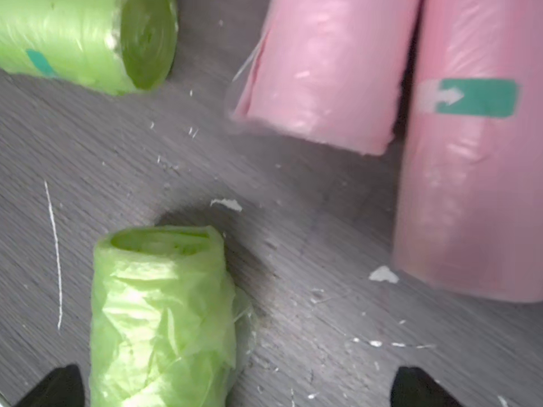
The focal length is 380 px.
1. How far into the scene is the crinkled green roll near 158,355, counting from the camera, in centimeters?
14.4 cm
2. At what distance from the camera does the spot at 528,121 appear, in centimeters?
10.7 cm
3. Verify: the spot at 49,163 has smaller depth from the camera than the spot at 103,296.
no
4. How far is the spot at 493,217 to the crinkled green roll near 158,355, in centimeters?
12.1 cm
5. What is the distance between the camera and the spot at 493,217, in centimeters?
11.4 cm
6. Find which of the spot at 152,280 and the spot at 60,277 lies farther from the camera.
the spot at 60,277
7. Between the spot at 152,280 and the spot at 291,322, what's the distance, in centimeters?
7.0 cm
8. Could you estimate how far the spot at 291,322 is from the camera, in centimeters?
18.0 cm
